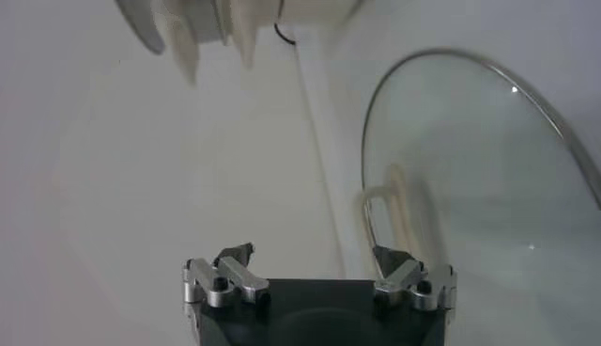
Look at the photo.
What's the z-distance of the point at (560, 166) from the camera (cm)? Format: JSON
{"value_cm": 16.0}

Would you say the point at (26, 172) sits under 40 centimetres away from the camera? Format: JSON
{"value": false}

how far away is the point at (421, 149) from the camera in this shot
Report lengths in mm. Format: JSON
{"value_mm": 275}

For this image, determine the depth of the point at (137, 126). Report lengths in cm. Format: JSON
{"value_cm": 57.4}

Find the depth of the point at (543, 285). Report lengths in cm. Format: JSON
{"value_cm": 18.6}

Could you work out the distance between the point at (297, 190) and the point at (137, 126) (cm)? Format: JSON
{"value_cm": 32.4}

